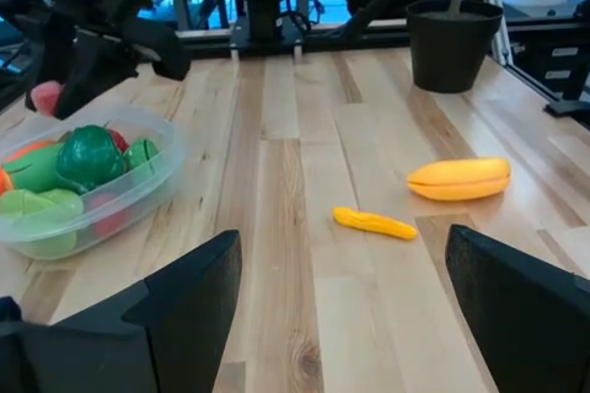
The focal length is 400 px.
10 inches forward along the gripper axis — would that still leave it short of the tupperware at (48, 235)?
No.
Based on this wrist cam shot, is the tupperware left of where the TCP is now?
Yes.
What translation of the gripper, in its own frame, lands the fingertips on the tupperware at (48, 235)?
Left: 7.4 inches, down: 3.0 inches, forward: 5.7 inches.
